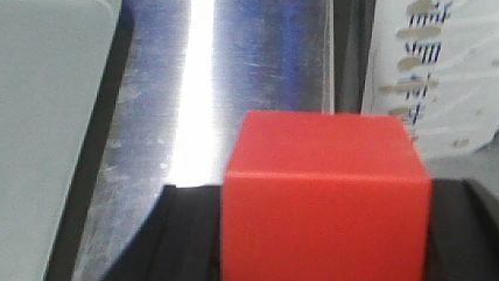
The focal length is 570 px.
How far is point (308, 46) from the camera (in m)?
0.35
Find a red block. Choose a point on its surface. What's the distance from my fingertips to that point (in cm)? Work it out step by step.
Where the fingertips would meet: pixel (320, 208), depth ~ 12.0 cm
Red block: pixel (327, 192), depth ~ 8.8 cm
Ahead = object depth - fingertip depth = 8.8 - 12.0 = -3.2 cm
Right of the fingertips ~ 0.1 cm
Down from the fingertips ~ -1.0 cm
Distance = sqrt(ahead**2 + right**2 + down**2) = sqrt((-3.2)**2 + 0.1**2 + (-1.0)**2) = 3.4 cm
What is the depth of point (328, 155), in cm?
9.7
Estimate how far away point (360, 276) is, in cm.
9.1
